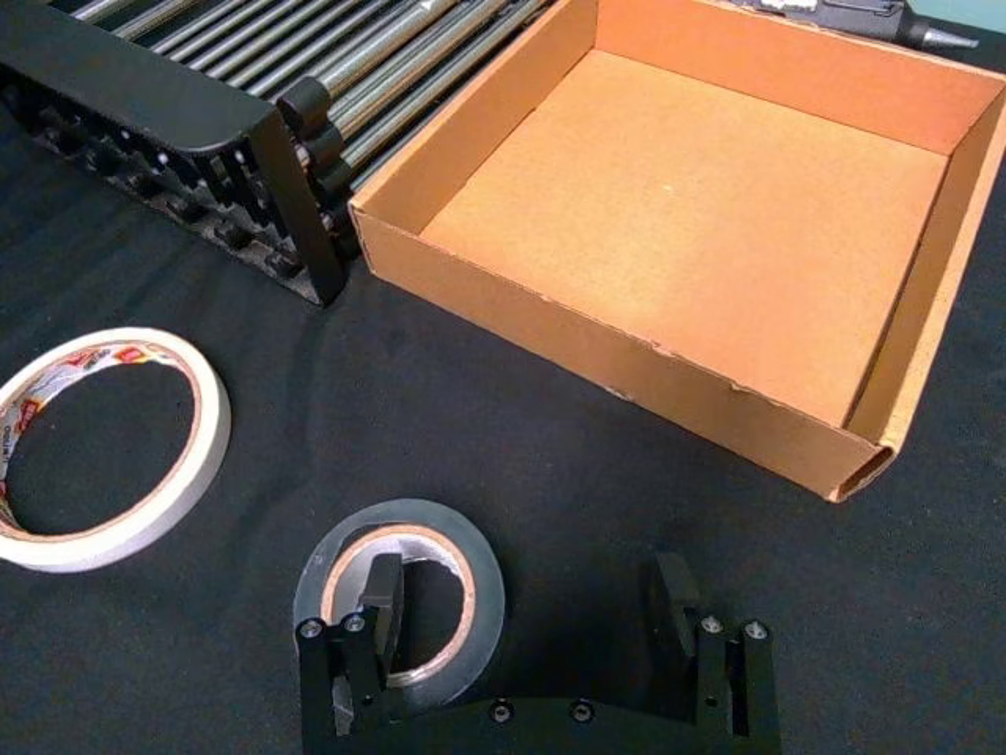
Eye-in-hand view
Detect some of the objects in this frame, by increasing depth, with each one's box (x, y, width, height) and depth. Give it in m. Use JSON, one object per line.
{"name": "black metal roller rack", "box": [0, 0, 549, 305], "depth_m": 0.182}
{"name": "gray tape roll", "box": [292, 499, 213, 218], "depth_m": 0.189}
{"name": "white masking tape roll", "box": [0, 327, 231, 246], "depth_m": 0.235}
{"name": "brown cardboard box", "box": [352, 0, 654, 500], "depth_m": 0.265}

